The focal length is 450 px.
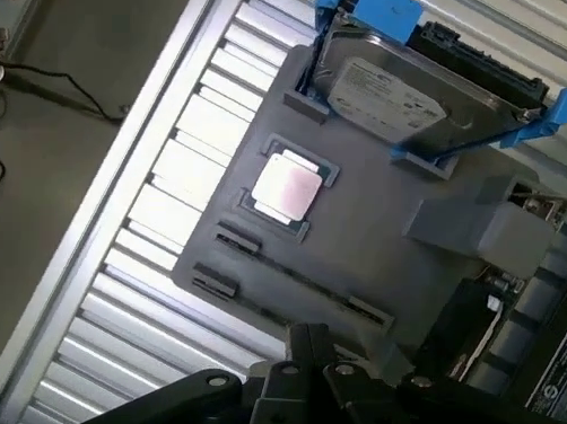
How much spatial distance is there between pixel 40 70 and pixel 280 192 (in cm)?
106.9

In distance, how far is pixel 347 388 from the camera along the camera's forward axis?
100 millimetres

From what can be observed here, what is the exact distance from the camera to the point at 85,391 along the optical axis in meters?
0.35

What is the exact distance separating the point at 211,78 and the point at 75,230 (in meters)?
0.16

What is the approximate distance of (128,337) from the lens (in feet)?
1.16

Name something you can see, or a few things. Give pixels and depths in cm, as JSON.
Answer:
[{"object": "ram", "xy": [296, 284], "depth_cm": 33.9}, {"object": "processor chip", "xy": [287, 186], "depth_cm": 32.3}, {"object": "gray holder", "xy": [387, 230], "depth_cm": 33.9}]

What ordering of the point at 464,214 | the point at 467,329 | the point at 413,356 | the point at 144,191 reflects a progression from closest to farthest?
the point at 464,214
the point at 467,329
the point at 413,356
the point at 144,191

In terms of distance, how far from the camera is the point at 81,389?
350mm

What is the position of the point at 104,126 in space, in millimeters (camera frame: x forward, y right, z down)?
(1189, -487, -232)

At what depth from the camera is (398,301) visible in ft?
1.12

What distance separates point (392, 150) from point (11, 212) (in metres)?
1.20

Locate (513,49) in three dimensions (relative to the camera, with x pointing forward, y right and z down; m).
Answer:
(0.348, 0.181, -0.129)

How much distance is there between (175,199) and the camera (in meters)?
0.34

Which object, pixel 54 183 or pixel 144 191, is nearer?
pixel 144 191

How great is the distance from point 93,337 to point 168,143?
165 millimetres

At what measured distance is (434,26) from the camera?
188 millimetres

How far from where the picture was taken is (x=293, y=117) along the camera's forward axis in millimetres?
336

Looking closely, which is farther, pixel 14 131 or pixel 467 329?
pixel 14 131
